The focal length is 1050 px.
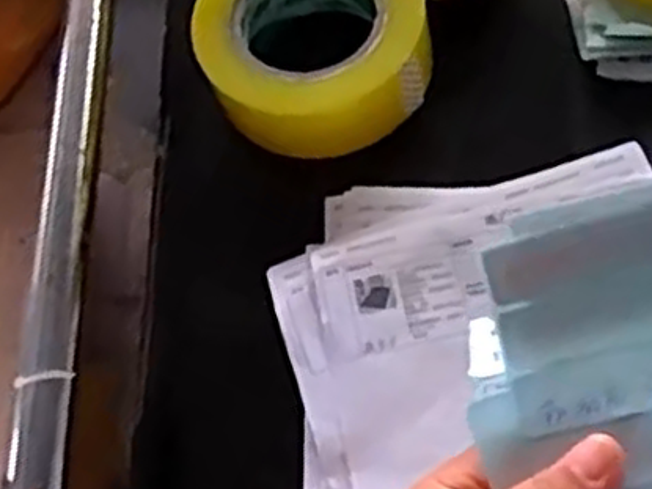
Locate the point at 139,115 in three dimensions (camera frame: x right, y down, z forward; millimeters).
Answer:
(-114, -80, 682)

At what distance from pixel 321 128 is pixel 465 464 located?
0.263m

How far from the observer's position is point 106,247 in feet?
2.059

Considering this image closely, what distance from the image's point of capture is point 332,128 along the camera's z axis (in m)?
0.560

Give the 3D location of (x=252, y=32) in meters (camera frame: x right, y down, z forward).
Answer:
(-0.039, -0.119, 0.604)

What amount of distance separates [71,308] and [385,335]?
0.147 metres

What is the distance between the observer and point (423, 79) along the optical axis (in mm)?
573

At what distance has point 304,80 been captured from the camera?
555 mm

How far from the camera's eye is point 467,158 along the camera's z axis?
57.4cm

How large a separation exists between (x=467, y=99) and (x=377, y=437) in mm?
207

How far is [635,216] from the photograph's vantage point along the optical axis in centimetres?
33.0

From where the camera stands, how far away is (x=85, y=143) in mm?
532

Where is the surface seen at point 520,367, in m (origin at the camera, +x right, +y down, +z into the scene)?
(0.064, 0.040, 0.336)

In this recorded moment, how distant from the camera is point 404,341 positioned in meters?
0.515

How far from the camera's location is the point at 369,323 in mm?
522
